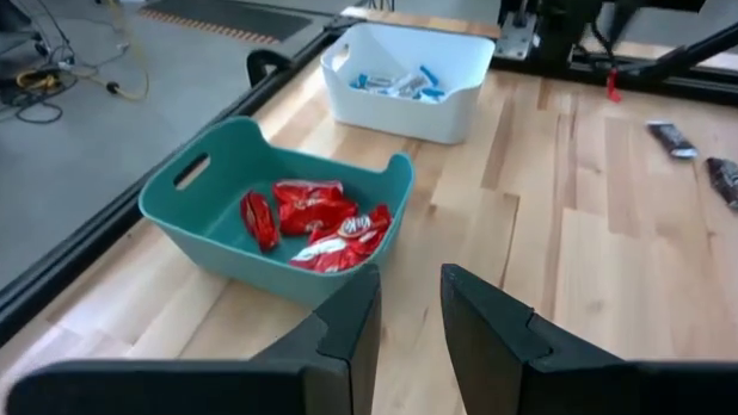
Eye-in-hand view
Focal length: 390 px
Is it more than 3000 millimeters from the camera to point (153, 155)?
no

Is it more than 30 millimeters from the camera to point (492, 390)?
yes

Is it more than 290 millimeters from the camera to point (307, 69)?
yes

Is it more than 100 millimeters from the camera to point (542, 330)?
no

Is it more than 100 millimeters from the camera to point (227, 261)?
yes

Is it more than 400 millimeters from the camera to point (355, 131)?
yes

